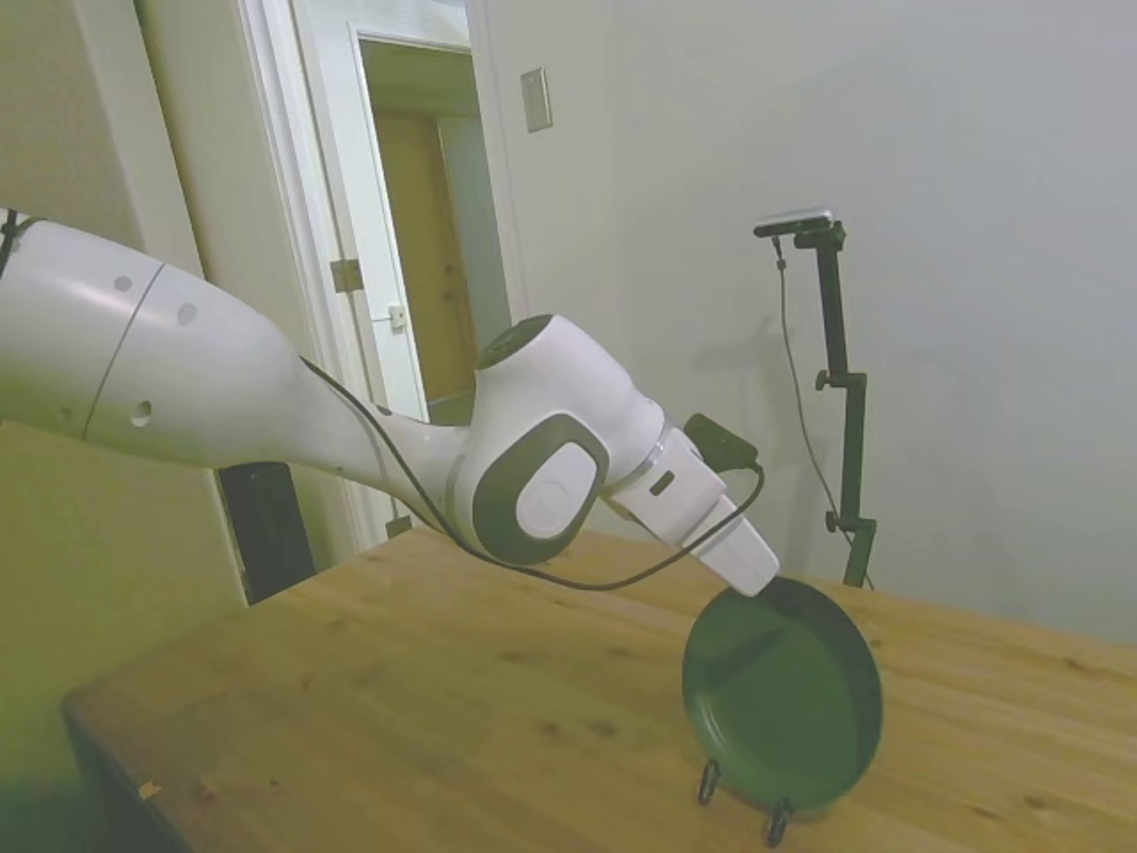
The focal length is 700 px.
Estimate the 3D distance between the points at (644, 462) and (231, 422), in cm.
28.1
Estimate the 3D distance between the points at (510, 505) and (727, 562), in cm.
16.7
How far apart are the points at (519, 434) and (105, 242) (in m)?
0.260
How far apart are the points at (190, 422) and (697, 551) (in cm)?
33.6
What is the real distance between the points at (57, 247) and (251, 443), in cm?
13.6
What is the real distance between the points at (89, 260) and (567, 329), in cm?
28.3
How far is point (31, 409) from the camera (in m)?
0.354
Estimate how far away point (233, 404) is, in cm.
38.4
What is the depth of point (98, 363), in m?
0.347
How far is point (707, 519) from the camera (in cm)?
50.9
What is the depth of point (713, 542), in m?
0.504
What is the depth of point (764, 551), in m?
0.513
